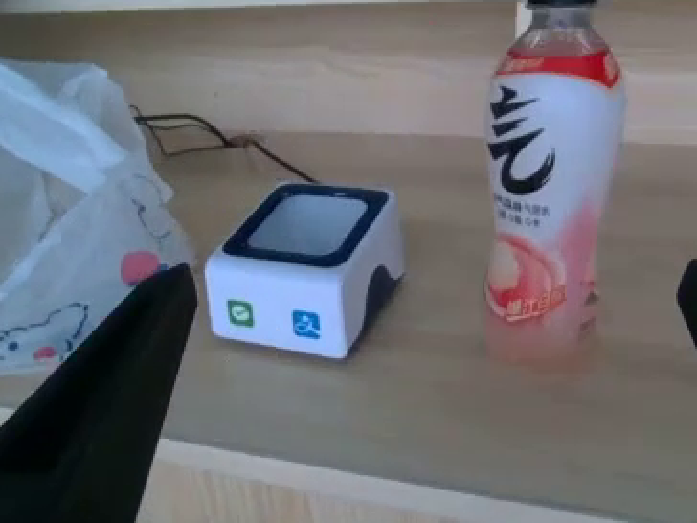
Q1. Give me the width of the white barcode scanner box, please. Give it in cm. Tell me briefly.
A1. 12 cm wide.

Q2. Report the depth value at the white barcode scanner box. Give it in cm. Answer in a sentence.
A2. That's 36 cm.

